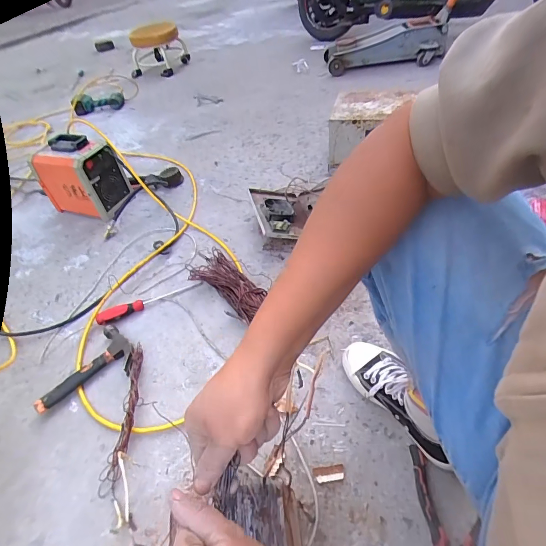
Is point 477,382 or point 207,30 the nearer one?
point 477,382

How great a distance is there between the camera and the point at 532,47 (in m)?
0.188

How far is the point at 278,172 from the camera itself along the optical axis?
1182 mm

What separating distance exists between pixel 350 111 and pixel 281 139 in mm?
321

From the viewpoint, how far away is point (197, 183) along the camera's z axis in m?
1.185

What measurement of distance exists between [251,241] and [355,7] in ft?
5.042

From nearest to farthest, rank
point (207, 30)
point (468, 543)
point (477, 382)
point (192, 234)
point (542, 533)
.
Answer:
1. point (542, 533)
2. point (477, 382)
3. point (468, 543)
4. point (192, 234)
5. point (207, 30)

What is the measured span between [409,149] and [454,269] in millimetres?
127

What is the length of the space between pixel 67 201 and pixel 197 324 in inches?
25.28

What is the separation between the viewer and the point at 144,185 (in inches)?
41.11

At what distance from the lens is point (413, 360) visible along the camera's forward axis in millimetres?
385

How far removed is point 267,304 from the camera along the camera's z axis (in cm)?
28.8

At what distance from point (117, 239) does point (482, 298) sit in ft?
3.135

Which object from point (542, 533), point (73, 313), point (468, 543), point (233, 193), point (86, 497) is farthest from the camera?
point (233, 193)

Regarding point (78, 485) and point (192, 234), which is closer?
point (78, 485)

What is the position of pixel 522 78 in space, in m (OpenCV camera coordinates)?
(0.135, -0.105, 0.193)

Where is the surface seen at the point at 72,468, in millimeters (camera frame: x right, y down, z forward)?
(-343, 334, 609)

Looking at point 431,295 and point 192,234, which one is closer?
point 431,295

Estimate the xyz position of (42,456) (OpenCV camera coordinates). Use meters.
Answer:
(-0.405, 0.323, 0.626)

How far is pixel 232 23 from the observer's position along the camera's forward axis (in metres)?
2.143

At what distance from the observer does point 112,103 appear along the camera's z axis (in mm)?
1612

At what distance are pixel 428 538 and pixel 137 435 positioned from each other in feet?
1.566

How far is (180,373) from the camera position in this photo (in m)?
0.706
